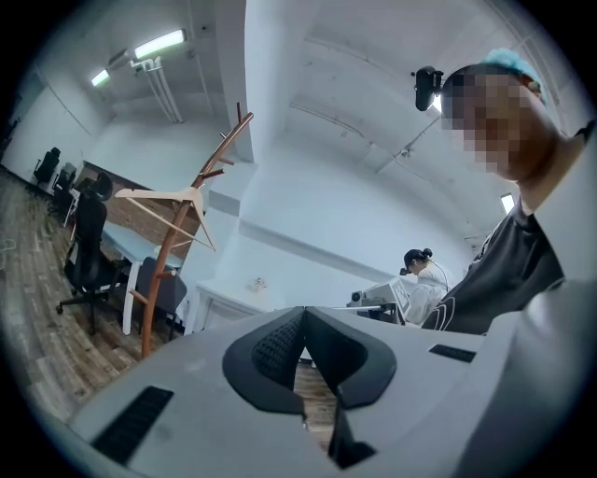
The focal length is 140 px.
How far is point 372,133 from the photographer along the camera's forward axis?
1.54 meters

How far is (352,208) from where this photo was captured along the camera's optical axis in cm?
182.4

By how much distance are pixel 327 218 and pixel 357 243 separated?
50.4cm

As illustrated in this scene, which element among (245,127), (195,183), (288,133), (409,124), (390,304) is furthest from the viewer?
(288,133)

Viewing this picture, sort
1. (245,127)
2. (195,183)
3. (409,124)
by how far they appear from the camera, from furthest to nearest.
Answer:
1. (409,124)
2. (245,127)
3. (195,183)

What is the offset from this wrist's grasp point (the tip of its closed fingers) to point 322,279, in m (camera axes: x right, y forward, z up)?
(0.253, 1.558, -0.449)

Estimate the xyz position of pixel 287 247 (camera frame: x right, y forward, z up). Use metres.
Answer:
(-0.156, 1.665, -0.112)

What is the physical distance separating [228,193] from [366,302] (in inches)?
61.21

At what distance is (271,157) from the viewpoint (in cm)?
174.3

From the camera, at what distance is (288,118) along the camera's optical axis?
1.67 meters

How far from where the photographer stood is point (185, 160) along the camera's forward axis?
61.46 inches

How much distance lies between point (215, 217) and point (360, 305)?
163.7cm

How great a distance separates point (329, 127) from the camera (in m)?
1.64

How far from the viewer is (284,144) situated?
71.61 inches

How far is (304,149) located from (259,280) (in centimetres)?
185.8

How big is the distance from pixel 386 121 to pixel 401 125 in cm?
19.7

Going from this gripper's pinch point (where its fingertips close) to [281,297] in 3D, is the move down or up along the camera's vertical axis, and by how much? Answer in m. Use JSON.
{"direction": "down", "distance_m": 0.627}

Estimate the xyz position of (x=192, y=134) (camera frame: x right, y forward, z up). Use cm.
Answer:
(-175.9, 164.0, 168.7)

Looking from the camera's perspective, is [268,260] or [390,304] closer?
[390,304]

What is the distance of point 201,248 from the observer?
1335 mm

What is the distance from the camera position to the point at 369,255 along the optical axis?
1.76 meters

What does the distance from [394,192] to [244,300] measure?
2.57 metres

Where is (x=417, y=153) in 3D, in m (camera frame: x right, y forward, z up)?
(1.579, 1.411, 1.154)

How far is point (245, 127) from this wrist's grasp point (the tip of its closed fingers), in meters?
1.48

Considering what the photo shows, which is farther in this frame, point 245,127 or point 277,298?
point 277,298

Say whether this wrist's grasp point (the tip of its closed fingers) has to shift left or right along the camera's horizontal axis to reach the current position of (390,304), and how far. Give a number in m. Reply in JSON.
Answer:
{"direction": "right", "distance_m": 0.132}

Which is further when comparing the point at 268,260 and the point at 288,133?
the point at 288,133
